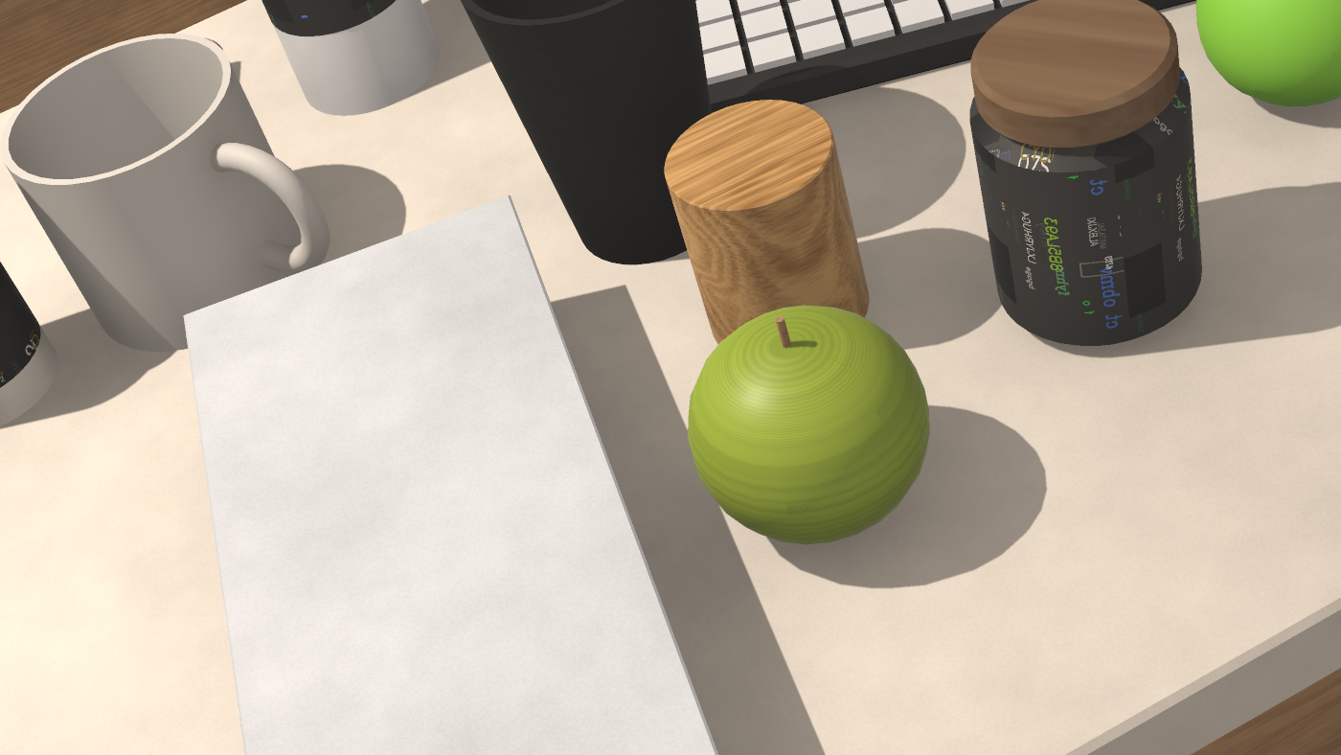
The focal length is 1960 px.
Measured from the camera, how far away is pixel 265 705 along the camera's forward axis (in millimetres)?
524

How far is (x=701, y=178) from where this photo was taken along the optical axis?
61.1cm

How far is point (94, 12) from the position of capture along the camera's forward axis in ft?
7.689

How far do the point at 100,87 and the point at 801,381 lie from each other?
335 mm

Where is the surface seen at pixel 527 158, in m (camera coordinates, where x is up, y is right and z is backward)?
(0.085, -0.055, -0.759)

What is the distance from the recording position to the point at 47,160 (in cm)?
72.9

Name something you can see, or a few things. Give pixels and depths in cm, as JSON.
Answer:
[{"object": "cylinder", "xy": [765, 214], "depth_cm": 59.8}, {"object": "mug", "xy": [167, 201], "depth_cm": 68.2}]

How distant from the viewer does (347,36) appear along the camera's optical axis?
0.782 m

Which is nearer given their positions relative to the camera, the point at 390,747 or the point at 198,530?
the point at 390,747

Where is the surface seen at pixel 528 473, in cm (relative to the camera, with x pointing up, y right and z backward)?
(-2.8, -4.1, -56.3)

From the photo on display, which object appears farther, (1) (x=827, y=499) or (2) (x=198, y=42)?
(2) (x=198, y=42)

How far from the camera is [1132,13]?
0.574 metres

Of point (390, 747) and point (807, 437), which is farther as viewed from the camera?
point (807, 437)

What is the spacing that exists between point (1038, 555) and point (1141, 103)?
0.131 meters

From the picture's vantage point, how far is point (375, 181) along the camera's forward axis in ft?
2.531

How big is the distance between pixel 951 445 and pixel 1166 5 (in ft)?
0.739

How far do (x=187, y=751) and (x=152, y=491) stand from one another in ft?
0.385

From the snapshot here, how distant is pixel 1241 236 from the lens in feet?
2.086
